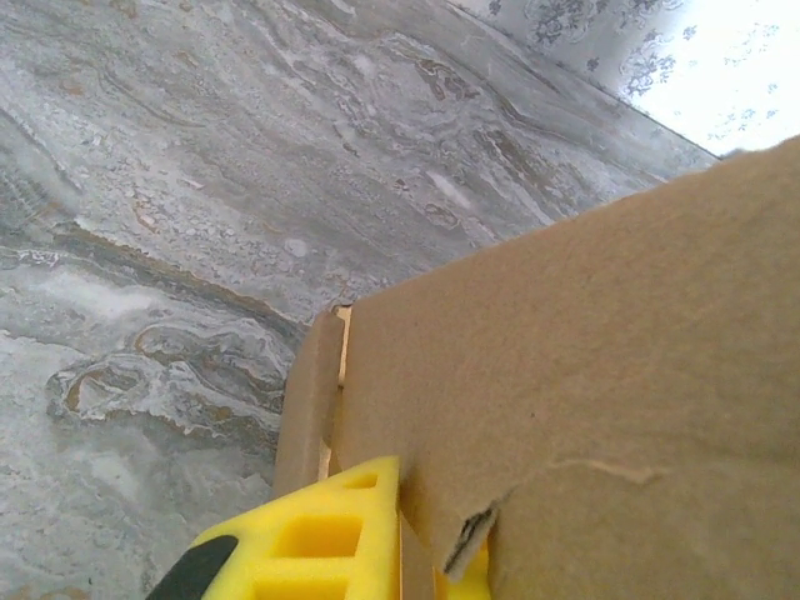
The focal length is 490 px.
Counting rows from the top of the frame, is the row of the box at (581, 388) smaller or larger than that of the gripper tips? Smaller.
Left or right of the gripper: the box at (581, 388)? Right.
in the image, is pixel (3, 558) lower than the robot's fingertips Yes.
